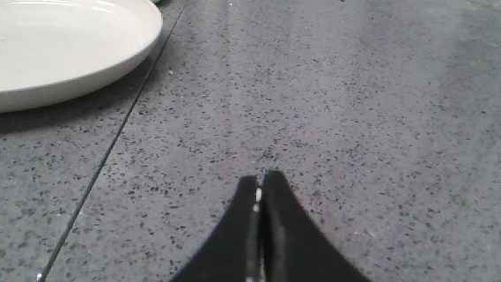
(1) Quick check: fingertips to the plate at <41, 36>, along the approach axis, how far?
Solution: Still 222 mm.
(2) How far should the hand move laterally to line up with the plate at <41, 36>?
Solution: Probably 168 mm to the left.
